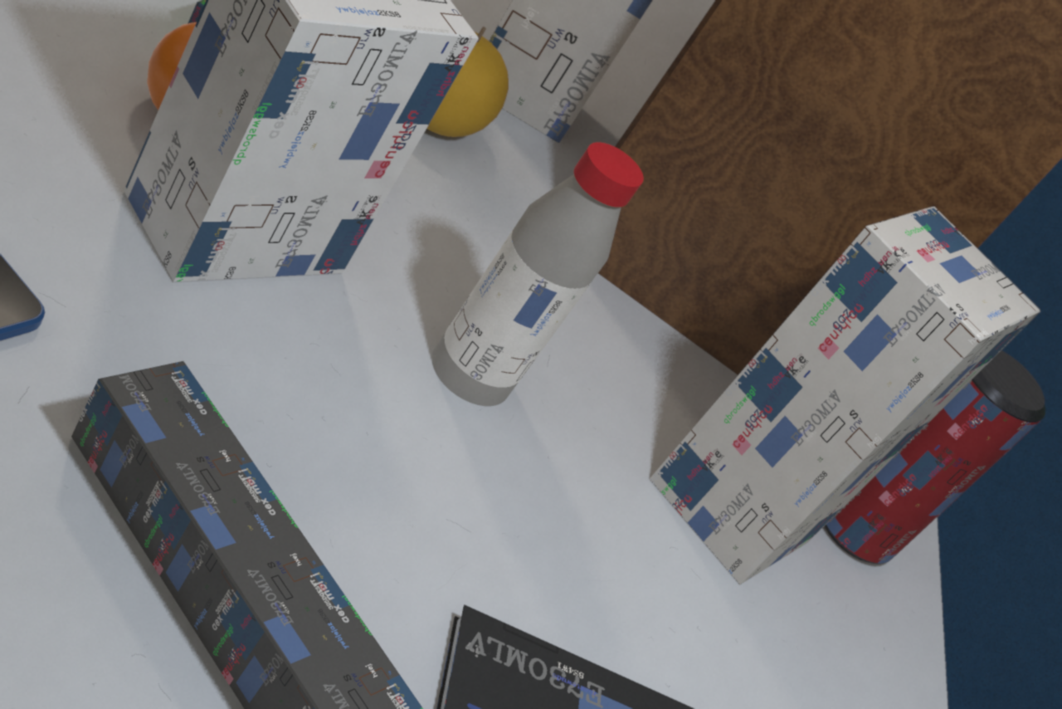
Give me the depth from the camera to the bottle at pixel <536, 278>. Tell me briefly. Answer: Close to 67.8 centimeters.
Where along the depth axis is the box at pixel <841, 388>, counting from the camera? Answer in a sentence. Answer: The depth is 67.5 centimeters.
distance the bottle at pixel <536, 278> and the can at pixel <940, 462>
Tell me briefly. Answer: Approximately 24.3 centimeters.
